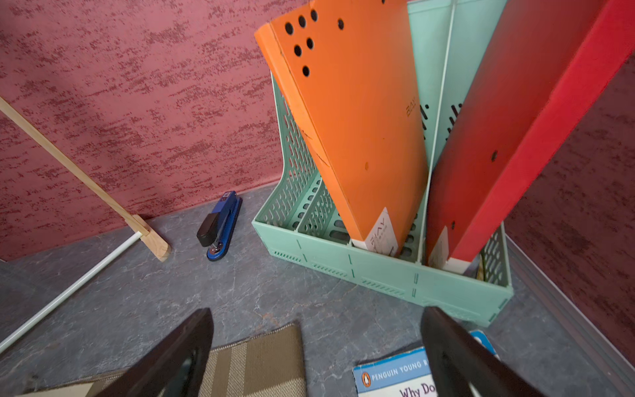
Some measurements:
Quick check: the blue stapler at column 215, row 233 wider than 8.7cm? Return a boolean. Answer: false
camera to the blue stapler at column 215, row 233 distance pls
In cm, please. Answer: 42.6cm
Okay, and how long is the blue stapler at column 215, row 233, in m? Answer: 0.139m
